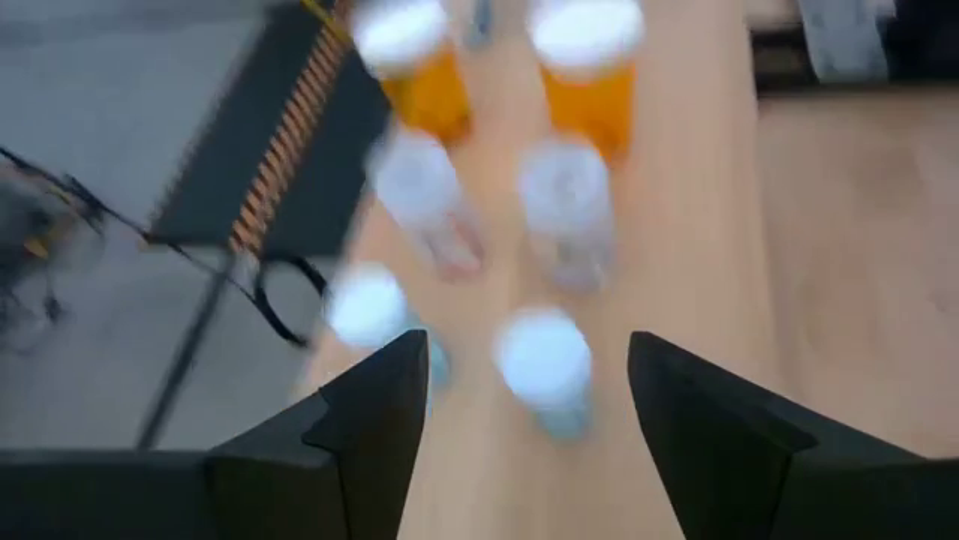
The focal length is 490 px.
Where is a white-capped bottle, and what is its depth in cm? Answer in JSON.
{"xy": [564, 174], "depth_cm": 16.7}
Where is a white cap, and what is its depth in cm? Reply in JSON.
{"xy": [544, 359], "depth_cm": 13.6}
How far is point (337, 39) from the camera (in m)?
2.087
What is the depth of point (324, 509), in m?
0.056
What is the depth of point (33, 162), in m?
2.232
